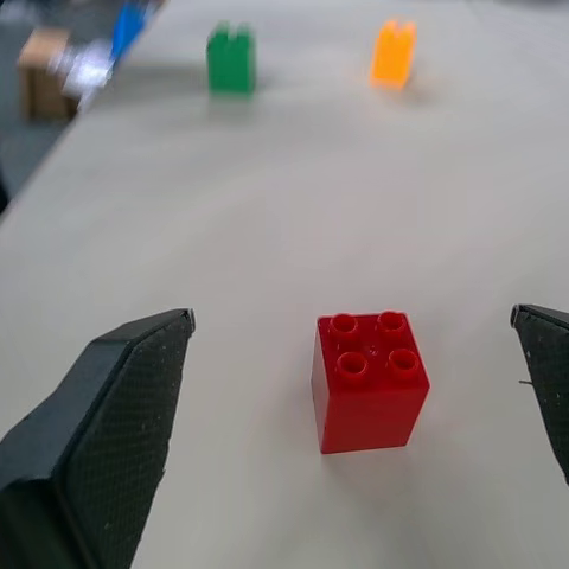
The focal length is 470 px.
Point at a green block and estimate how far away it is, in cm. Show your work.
Location: (231, 65)
Edges: (206, 58), (255, 58)
Span in pixels = 255 − 206 = 49 px
Actual span ≈ 3.6 cm
Distance = focal length × actual span ÷ span in pixels = 470 × 3.6 ÷ 49 = 34.5 cm
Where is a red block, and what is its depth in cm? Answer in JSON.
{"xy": [369, 382], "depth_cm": 14.3}
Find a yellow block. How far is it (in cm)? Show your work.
Location: (395, 46)
Edges: (375, 51), (411, 57)
Span in pixels = √((411 − 375)² + (57 − 51)²) = 36 px
Actual span ≈ 3.1 cm
Distance = focal length × actual span ÷ span in pixels = 470 × 3.1 ÷ 36 = 40.5 cm
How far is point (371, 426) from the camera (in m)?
0.15
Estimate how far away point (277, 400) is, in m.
0.18
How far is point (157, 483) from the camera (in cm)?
8.1
